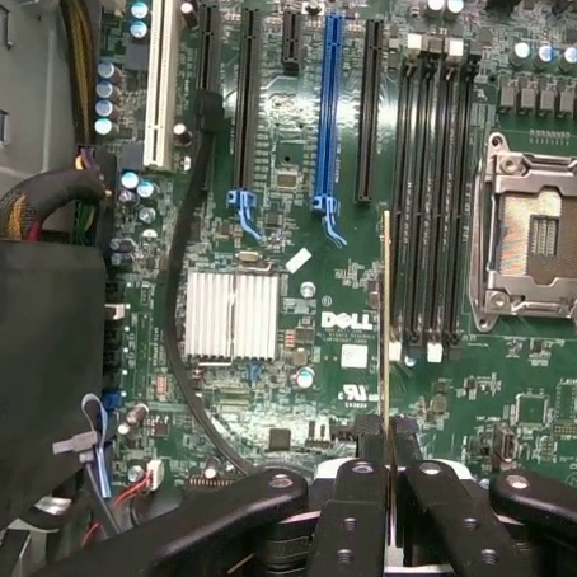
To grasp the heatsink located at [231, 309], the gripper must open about 1.8 inches.
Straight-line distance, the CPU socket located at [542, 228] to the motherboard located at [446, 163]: 2.4 inches.
